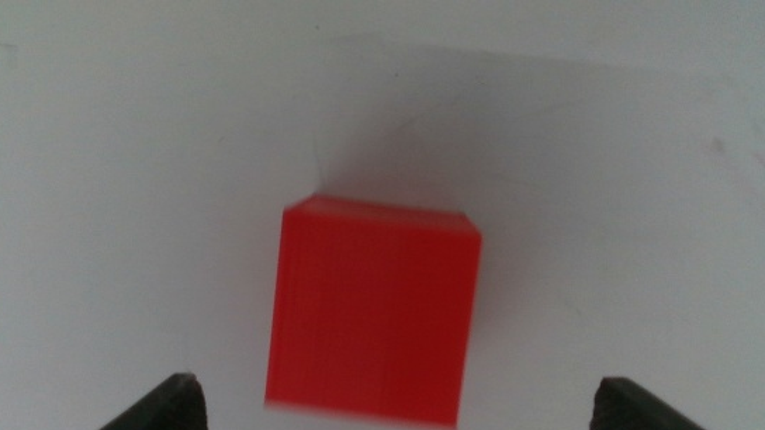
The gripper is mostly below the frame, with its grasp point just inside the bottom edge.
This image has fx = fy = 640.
distance left right from fingers to the red cube? Tell me briefly.
Probably 0.4cm left.

How far is the red cube beyond where the jaws currently end, along the gripper axis? Tell me briefly.
About 4.7cm, forward only.

